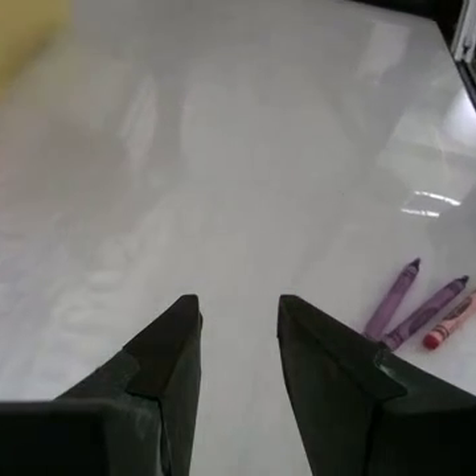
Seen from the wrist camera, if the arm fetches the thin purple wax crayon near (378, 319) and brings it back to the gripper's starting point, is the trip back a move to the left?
yes

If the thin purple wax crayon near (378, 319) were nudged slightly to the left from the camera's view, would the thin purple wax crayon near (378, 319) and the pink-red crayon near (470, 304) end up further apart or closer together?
further apart

